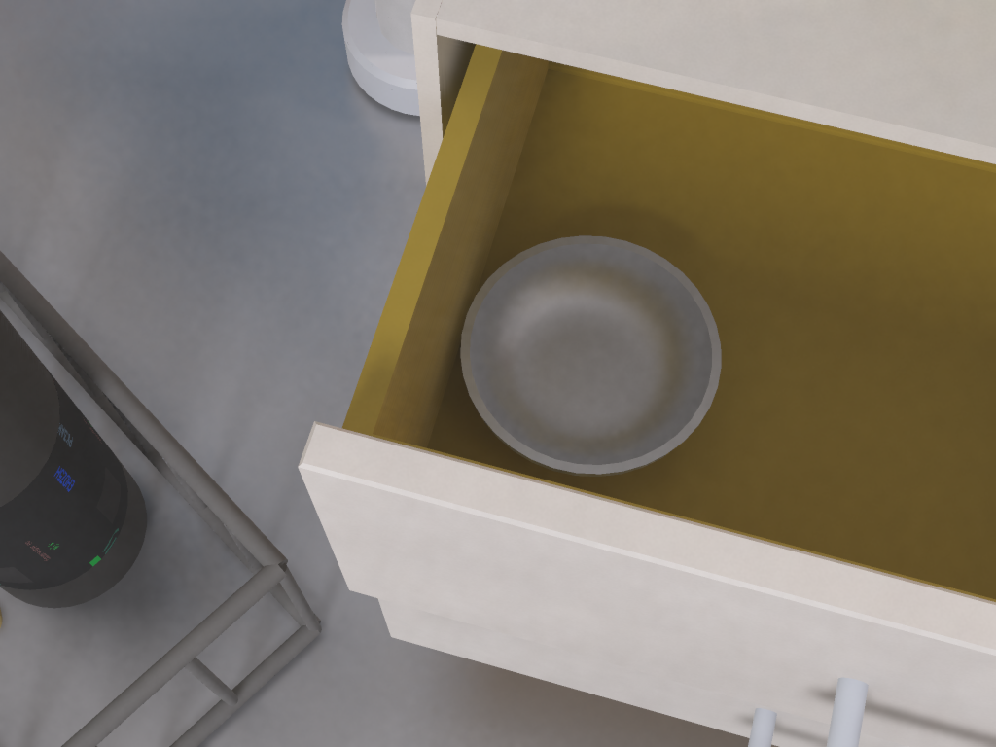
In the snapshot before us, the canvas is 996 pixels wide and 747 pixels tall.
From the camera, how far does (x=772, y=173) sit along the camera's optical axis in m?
0.477

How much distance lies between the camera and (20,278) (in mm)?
619

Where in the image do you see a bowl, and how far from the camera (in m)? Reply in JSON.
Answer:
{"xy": [590, 355], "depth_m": 0.444}

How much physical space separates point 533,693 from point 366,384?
1.232ft

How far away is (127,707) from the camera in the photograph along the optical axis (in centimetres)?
54.1

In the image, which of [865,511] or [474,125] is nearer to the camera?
[474,125]

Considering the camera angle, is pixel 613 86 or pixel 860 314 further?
pixel 613 86

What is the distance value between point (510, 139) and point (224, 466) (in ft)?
1.129

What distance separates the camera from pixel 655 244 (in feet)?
1.526

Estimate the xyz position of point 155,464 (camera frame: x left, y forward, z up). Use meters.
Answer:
(0.187, 0.711, -0.050)

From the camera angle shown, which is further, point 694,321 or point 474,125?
point 694,321

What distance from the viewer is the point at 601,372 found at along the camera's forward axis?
1.448 feet

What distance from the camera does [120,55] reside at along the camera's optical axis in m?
0.828

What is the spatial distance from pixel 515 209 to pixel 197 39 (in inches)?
17.38

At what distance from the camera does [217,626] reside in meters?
0.554

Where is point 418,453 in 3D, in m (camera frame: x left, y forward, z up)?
(0.019, 0.306, -0.019)

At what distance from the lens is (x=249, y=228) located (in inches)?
30.70
